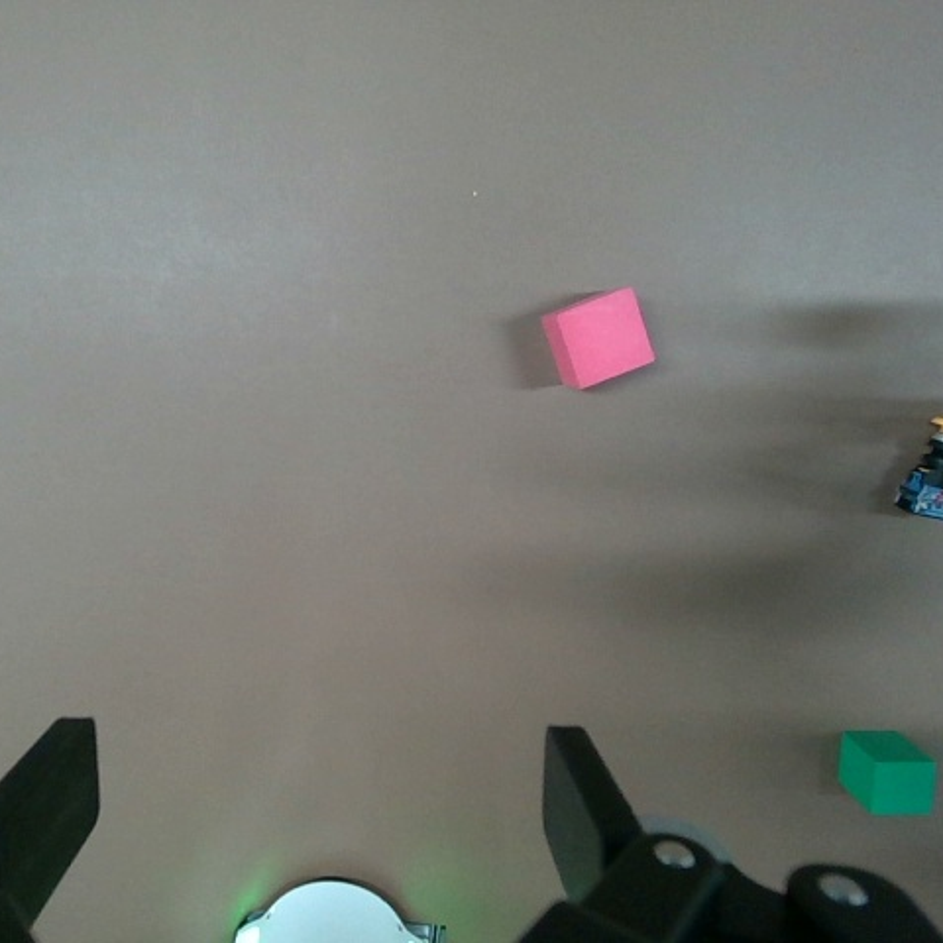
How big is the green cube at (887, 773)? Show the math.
Real span ≈ 7.0 cm
Edges: (887, 731), (887, 814)
Apparent span = 814 − 731 = 83 px
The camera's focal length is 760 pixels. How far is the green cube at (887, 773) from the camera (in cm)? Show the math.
Distance from the camera = focal length × real span / apparent span = 760 × 7.0 / 83 = 64.1 cm
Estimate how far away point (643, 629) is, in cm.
67.0
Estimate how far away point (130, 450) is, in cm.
65.7
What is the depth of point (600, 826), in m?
0.115
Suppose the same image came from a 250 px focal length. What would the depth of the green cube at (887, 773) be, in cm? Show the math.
Distance from the camera = focal length × real span / apparent span = 250 × 7.0 / 83 = 21.1 cm
